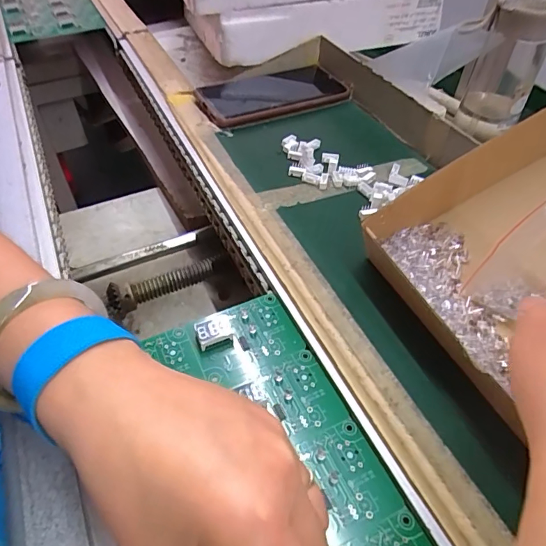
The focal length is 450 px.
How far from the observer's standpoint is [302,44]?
21.28 inches

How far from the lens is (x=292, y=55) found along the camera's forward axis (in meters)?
0.544

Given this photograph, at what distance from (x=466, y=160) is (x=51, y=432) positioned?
297 mm

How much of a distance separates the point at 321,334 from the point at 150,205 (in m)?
0.339

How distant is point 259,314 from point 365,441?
0.347 feet

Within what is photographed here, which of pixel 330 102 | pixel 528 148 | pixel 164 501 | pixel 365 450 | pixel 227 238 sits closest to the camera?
pixel 164 501

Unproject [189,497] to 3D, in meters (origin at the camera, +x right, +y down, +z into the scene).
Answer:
(-0.029, 0.077, 0.158)

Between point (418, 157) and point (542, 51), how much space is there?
24.5 cm

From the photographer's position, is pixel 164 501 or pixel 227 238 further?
pixel 227 238

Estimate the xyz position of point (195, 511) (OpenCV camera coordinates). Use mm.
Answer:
(-27, 81, 158)

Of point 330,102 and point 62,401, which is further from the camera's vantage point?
point 330,102

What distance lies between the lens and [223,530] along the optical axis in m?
0.155

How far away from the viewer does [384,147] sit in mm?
464

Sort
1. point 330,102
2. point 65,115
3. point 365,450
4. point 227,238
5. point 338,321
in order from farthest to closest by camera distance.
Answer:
1. point 65,115
2. point 330,102
3. point 227,238
4. point 338,321
5. point 365,450

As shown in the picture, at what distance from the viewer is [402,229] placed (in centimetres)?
32.8

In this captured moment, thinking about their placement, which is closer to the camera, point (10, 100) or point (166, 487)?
point (166, 487)

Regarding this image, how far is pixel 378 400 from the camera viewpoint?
0.877 ft

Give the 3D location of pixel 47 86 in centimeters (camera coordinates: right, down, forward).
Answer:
(-50.0, -41.3, 94.9)

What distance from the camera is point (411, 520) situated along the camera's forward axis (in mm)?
239

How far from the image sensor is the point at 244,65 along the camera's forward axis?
54.6 cm

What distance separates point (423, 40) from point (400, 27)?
0.033 m

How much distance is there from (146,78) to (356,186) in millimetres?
330

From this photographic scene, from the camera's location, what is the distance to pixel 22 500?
22.6 cm
